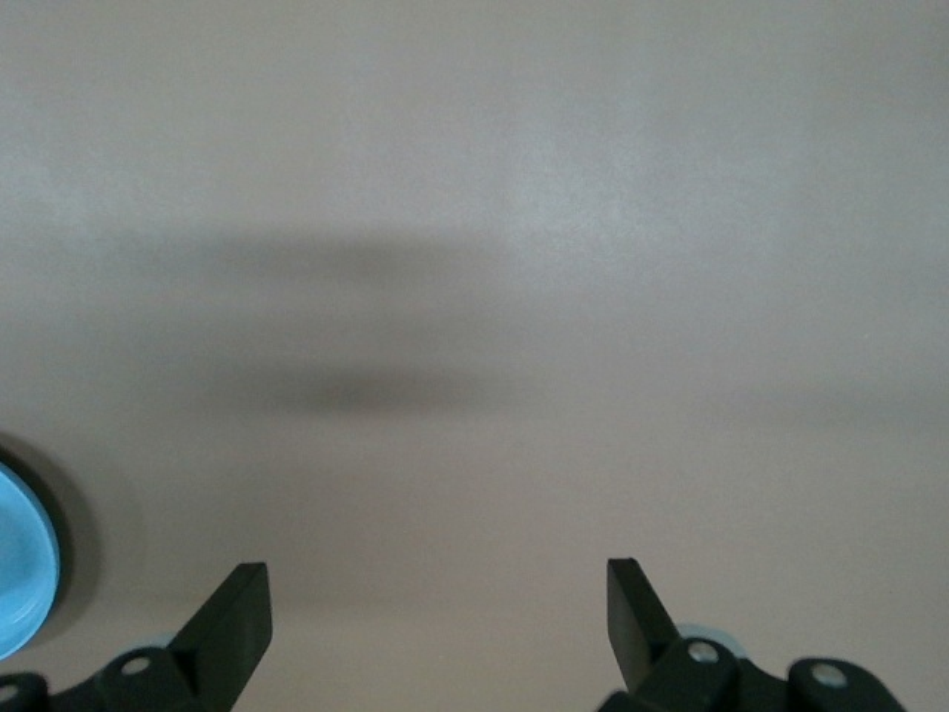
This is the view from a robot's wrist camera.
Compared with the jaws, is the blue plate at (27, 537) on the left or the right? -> Looks like left.
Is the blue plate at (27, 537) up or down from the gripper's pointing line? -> Shift down.
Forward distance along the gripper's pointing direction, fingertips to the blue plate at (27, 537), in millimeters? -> The blue plate at (27, 537): 270mm.
